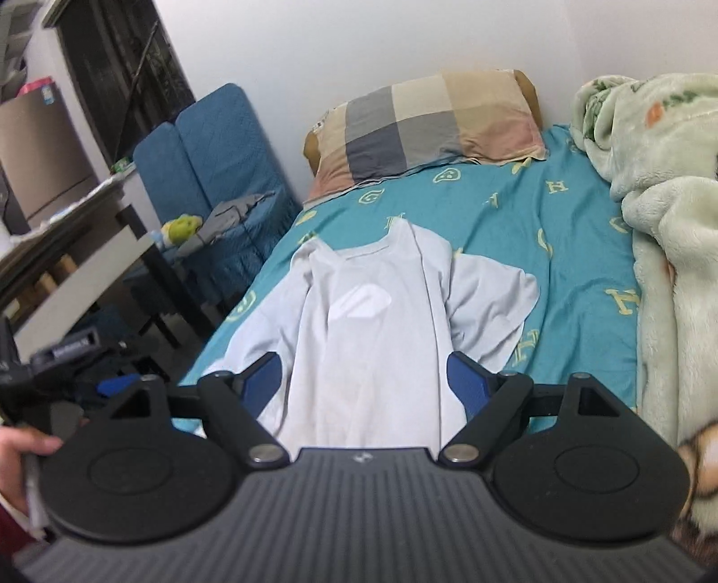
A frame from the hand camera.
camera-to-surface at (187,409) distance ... 3.0 inches.
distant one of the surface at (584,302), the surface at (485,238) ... The surface at (485,238).
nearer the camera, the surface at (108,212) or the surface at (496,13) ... The surface at (108,212).
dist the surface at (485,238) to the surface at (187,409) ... 20.5 inches.
